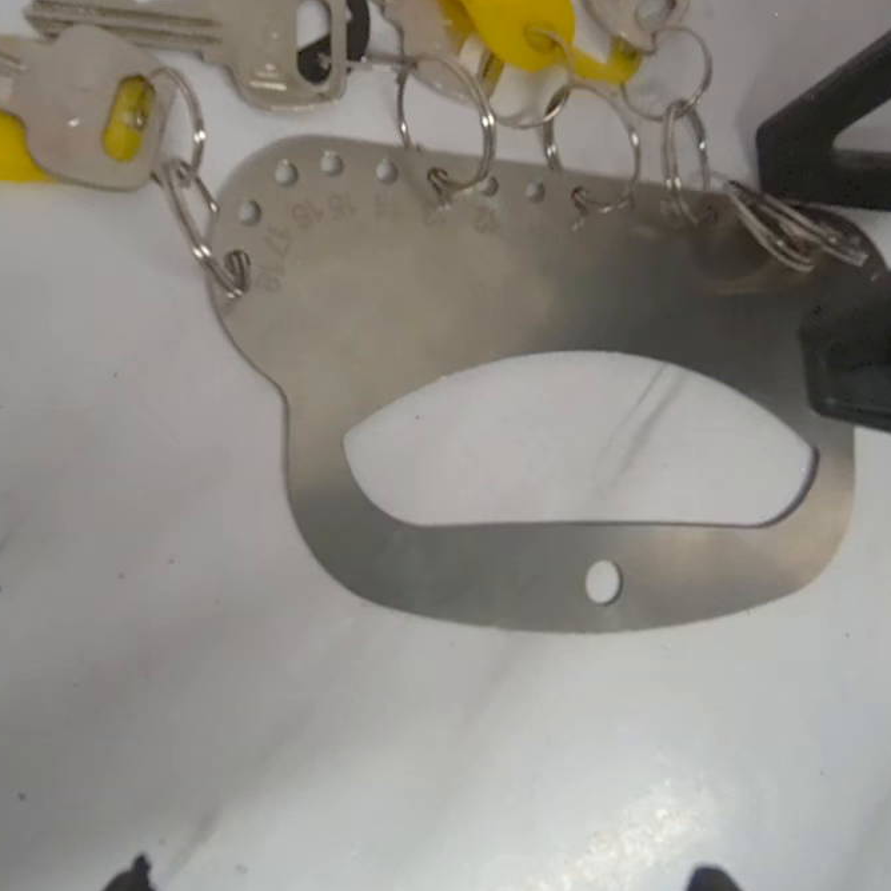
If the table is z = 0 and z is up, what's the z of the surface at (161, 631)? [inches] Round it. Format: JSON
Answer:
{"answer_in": 0}
